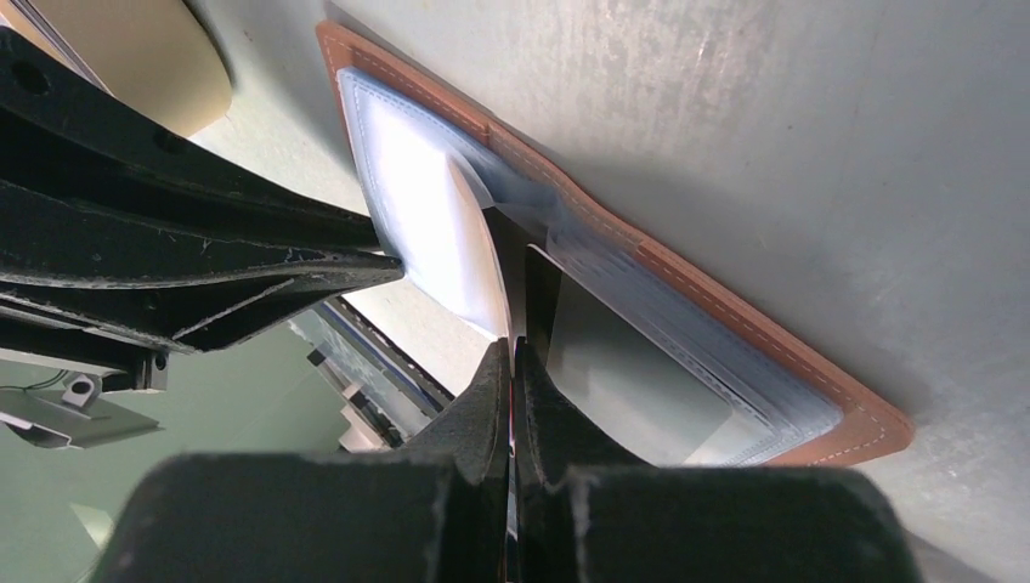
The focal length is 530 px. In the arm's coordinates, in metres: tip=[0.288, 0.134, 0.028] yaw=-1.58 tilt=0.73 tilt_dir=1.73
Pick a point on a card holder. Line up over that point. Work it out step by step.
Card holder: at (838, 428)
Spot straight below the gripper: (532, 332)
Offset right in the image ≈ 0.070 m
Offset up in the image ≈ 0.038 m, ignoring height (the point only appears below the landing spot because of the viewpoint)
Image right, in the arm's axes = (cos(yaw), sin(yaw)) = (cos(-1.58), sin(-1.58)) = (-0.009, -1.000)
Image up, in the arm's axes = (-sin(yaw), cos(yaw)) = (1.000, -0.009)
Move = offset right * image right + offset up * image up = 0.070 * (-0.009, -1.000) + 0.038 * (1.000, -0.009) = (0.037, -0.070) m
Goal = tip + move = (0.288, 0.134) + (0.037, -0.070) = (0.325, 0.064) m
Length of the move = sqrt(0.037^2 + (-0.070)^2) = 0.079 m
Lined up before moving (within 0.02 m)? 0.079 >= 0.02, so no
